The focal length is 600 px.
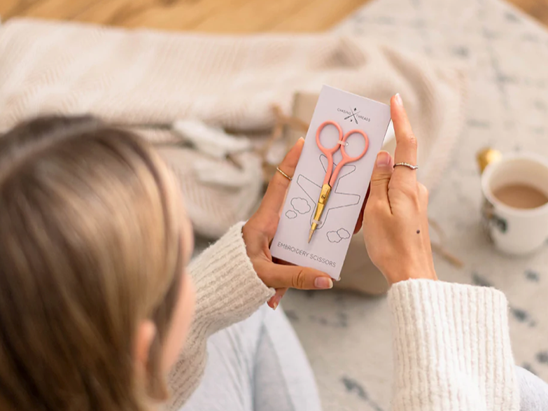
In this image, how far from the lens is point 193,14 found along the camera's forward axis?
1.50 meters

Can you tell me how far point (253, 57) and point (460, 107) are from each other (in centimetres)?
42

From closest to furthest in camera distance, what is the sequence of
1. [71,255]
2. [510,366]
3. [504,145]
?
[71,255] → [510,366] → [504,145]

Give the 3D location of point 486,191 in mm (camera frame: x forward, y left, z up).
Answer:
(957, -342, 23)

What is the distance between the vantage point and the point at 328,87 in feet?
2.32

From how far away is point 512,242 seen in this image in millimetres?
1006

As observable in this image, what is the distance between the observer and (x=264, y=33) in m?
1.44

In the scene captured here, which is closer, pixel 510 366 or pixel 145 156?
pixel 145 156

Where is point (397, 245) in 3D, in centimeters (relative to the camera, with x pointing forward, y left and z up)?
(62, -13, -4)

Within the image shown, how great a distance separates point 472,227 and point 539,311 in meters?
0.19

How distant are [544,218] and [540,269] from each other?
143 millimetres

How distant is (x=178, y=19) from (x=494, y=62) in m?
0.76

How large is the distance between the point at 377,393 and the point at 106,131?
0.70m

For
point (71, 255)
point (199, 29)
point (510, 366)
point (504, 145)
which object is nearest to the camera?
point (71, 255)

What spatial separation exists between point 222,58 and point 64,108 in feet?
1.09

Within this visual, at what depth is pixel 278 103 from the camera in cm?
109

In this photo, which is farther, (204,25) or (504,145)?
(204,25)

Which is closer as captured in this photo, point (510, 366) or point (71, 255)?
point (71, 255)

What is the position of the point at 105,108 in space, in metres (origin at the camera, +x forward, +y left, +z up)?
(1.09, 0.30, 0.17)

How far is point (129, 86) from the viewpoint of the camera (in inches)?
45.5

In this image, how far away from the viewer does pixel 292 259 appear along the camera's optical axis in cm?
69

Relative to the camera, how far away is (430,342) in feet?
1.84

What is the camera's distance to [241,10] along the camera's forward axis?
149cm
